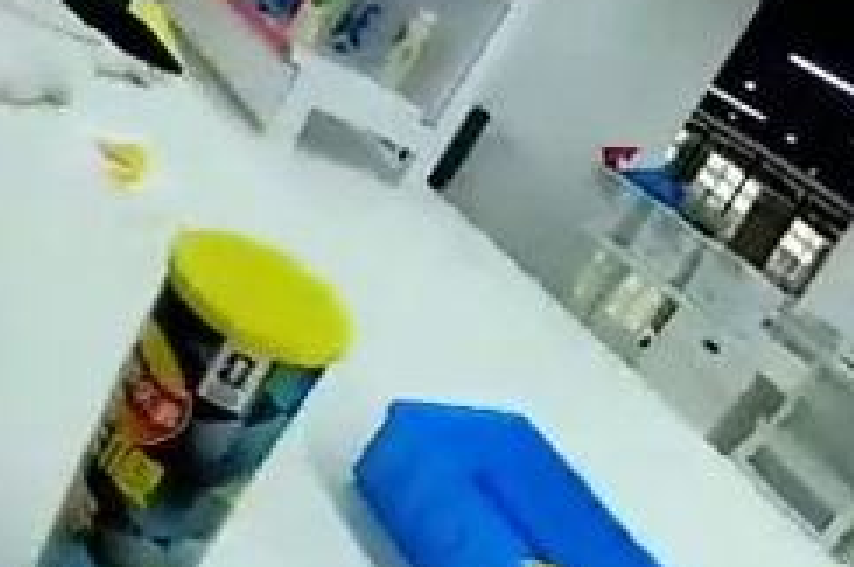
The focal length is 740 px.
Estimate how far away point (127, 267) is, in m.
0.629
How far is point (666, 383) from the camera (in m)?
2.549
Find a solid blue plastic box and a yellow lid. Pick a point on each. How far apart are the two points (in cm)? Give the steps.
Solid blue plastic box: at (474, 526), depth: about 45.2 cm
Yellow lid: at (239, 281), depth: about 25.1 cm
Gap in the image plane: about 20.2 cm
Depth gap = 45.2 - 25.1 = 20.1 cm
Straight-line distance = sqrt(gap in the image plane^2 + depth gap^2) = sqrt(20.2^2 + 20.1^2) = 28.5 cm
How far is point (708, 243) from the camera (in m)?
2.676
